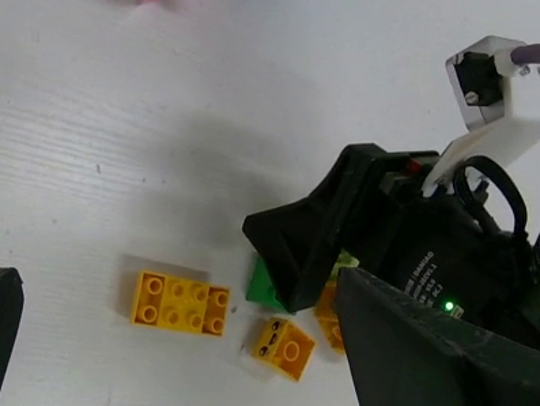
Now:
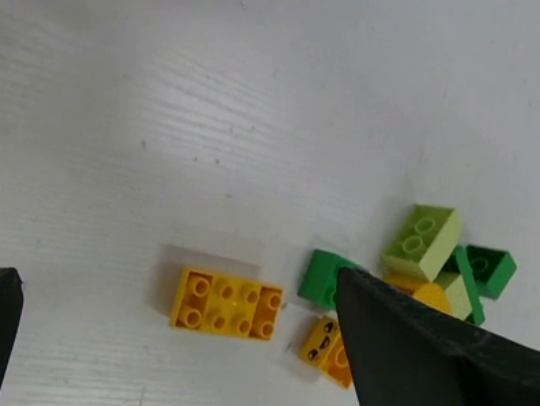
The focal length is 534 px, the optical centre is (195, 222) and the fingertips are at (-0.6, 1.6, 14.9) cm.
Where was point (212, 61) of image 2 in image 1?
[153, 99]
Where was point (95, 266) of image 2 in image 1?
[61, 273]
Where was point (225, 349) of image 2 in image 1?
[181, 344]
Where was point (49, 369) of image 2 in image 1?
[23, 367]
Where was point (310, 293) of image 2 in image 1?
[256, 296]
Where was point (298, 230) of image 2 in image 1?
[240, 240]
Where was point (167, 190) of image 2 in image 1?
[121, 206]
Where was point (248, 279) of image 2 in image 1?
[197, 282]
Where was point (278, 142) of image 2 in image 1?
[215, 165]
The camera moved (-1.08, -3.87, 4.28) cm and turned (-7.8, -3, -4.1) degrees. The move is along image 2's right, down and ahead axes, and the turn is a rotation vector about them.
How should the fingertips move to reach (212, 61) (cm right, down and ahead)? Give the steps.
Match in image 1: (153, 99)
Lens distortion: small
Without the rotation = (153, 99) rotated by (7.8, 3, 4.1) degrees = (192, 18)
Parallax in y = 18 - 61 = -43 px
Pixels from centre = 18 - 222 = -204 px
Depth = (focal length * move down - pixels from centre * move ahead) / parallax = (534 * (-3.87) - (-204) * 4.28) / (-43) = (-2066.58 - (-873.12)) / (-43) = -1193.46 / (-43) = 27.8 cm
Right of the camera = (x - centre x) * depth / focal length = (212 - 195) * 27.8 / 534 = 0.9 cm
Down from the camera = (y - centre y) * depth / focal length = (61 - 222) * 27.8 / 534 = -8.4 cm
Offset = (right, down, depth) - fingertips = (0.9, -8.4, 27.8) - (-0.6, 1.6, 14.9) = (1.5, -10.0, 12.9) cm
Between the fingers? no
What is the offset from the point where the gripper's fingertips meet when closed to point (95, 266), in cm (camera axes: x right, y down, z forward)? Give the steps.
Match in image 1: (61, 273)
Lens distortion: small
Without the rotation = (61, 273) rotated by (7.8, 3, 4.1) degrees = (90, 191)
Parallax in y = 191 - 266 = -75 px
Pixels from centre = 191 - 222 = -31 px
Depth = (focal length * move down - pixels from centre * move ahead) / parallax = (534 * (-3.87) - (-31) * 4.28) / (-75) = (-2066.58 - (-132.68)) / (-75) = -1933.9 / (-75) = 25.8 cm
Right of the camera = (x - centre x) * depth / focal length = (95 - 195) * 25.8 / 534 = -4.8 cm
Down from the camera = (y - centre y) * depth / focal length = (266 - 222) * 25.8 / 534 = 2.1 cm
Offset = (right, down, depth) - fingertips = (-4.8, 2.1, 25.8) - (-0.6, 1.6, 14.9) = (-4.2, 0.5, 10.9) cm
Between the fingers? no
